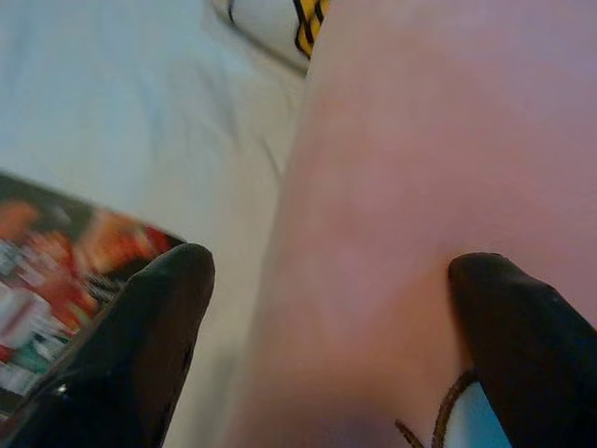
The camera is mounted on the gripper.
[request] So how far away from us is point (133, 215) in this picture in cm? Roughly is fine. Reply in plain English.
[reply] The camera is separated from point (133, 215) by 22 centimeters.
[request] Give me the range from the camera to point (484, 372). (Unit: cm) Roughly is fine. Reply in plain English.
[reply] Looking through the camera, point (484, 372) is about 8 centimeters away.
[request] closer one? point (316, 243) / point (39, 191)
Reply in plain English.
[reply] Of the two, point (316, 243) and point (39, 191), the one nearest the camera is point (316, 243).
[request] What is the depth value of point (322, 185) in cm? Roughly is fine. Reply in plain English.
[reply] Point (322, 185) has a depth from the camera of 12 centimeters.
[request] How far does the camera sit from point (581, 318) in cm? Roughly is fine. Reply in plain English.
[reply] Looking through the camera, point (581, 318) is about 7 centimeters away.
